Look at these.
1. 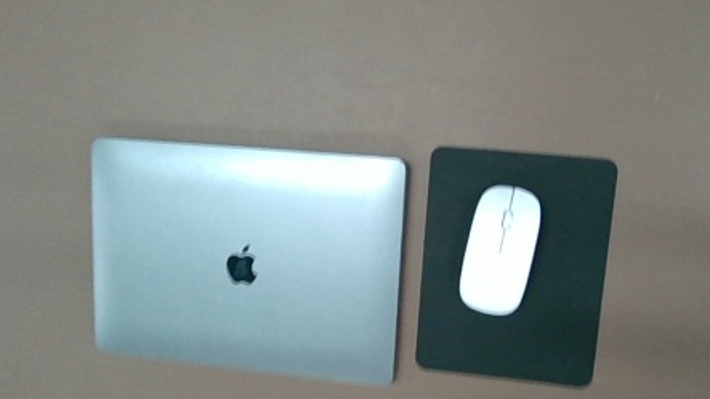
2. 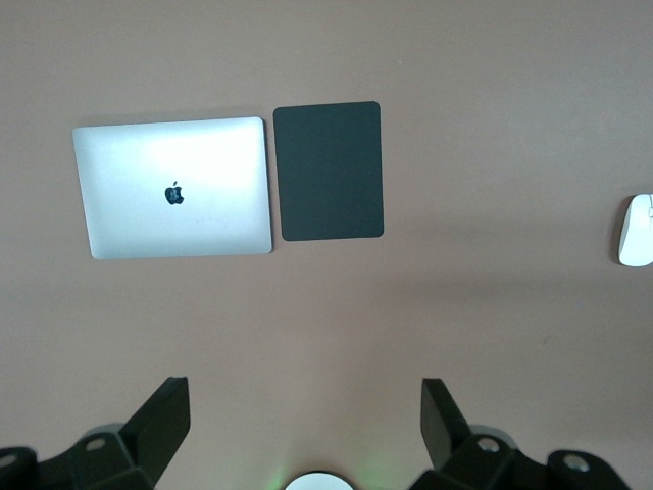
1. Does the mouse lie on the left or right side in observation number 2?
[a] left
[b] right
b
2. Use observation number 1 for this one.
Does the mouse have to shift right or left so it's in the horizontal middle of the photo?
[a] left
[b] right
a
